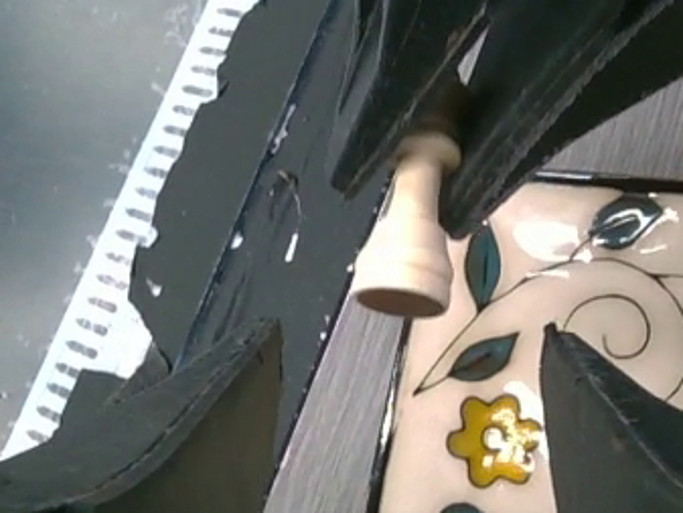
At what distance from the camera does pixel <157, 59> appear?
0.406 meters
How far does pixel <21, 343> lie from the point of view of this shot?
0.387 meters
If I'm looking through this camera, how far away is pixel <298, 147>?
0.363 meters
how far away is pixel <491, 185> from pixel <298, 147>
0.232 meters
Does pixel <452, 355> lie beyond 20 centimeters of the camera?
yes
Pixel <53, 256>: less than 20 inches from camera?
yes
